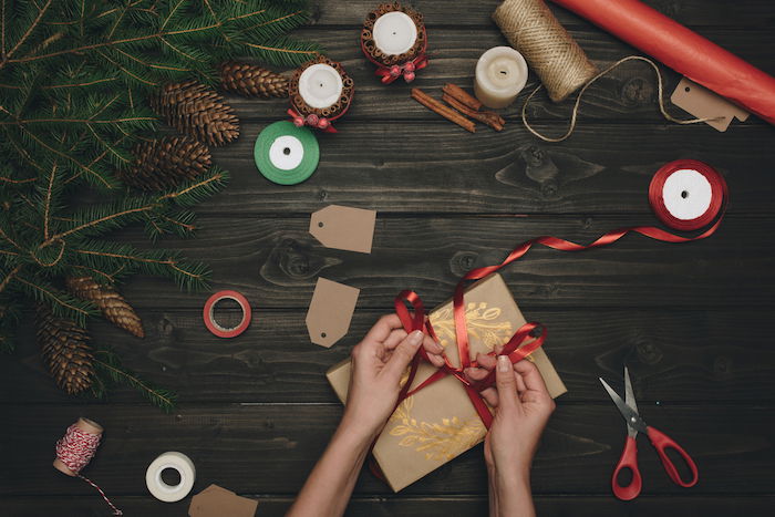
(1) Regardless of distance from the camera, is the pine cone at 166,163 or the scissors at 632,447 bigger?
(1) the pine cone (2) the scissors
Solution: (2) the scissors
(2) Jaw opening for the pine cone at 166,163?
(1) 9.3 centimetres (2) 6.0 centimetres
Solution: (2) 6.0 centimetres
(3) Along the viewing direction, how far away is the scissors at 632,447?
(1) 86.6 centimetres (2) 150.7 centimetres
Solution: (1) 86.6 centimetres
